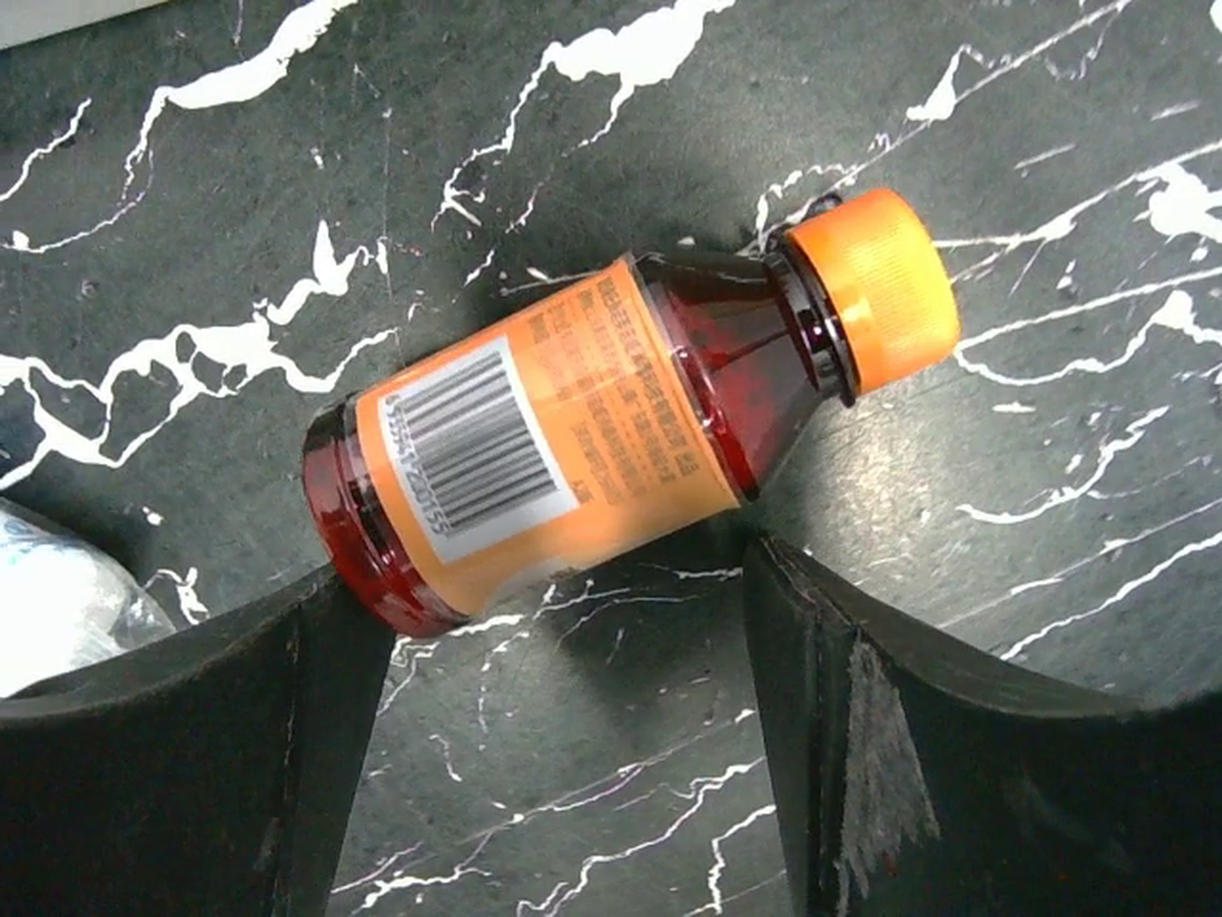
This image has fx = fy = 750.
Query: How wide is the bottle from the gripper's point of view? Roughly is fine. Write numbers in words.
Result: Four centimetres.
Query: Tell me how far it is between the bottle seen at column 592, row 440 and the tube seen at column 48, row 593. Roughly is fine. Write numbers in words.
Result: Twelve centimetres.
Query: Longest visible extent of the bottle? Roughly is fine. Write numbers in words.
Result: Ten centimetres.
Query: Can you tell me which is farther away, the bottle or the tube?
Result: The tube.
